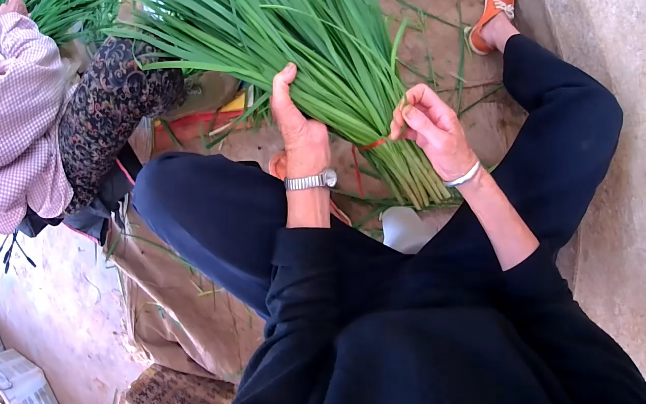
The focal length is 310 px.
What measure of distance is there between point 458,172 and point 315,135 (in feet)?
0.586

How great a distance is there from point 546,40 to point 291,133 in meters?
0.682

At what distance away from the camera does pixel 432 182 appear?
42.7 cm

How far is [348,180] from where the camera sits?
0.730 metres

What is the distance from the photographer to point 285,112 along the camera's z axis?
14.29 inches

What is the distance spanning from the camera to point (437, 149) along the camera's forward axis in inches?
12.99

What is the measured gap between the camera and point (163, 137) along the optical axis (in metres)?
0.738

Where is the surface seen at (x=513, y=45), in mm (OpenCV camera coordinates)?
(406, -308, 497)

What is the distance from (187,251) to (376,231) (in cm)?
48.3

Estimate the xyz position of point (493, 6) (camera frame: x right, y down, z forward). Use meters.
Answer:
(0.424, -0.447, 0.555)

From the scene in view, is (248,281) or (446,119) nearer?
(446,119)

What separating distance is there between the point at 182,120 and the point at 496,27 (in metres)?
0.799

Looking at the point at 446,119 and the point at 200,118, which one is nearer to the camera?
the point at 446,119

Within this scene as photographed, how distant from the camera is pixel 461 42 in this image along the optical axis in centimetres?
64.1

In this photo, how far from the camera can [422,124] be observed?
0.330 metres

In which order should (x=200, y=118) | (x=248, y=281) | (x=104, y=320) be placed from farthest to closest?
(x=104, y=320), (x=200, y=118), (x=248, y=281)

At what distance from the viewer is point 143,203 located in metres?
0.325

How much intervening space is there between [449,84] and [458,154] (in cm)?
43.0

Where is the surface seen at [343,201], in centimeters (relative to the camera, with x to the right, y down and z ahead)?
(4.8, 0.0, 72.7)

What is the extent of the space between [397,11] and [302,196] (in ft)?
1.898

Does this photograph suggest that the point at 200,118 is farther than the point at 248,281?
Yes

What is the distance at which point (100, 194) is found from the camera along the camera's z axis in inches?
21.95

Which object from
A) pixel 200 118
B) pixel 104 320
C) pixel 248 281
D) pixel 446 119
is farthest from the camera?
pixel 104 320
